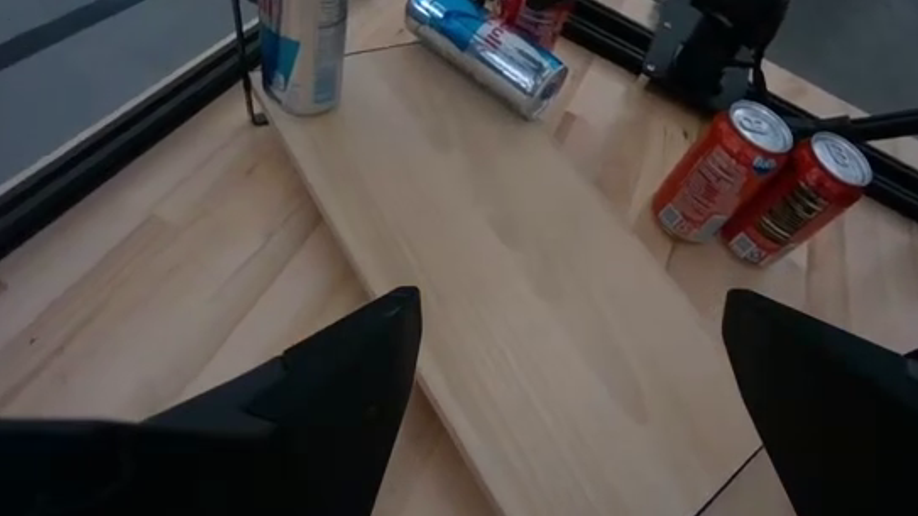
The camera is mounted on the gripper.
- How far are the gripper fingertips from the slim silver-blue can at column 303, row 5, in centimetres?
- 30 centimetres
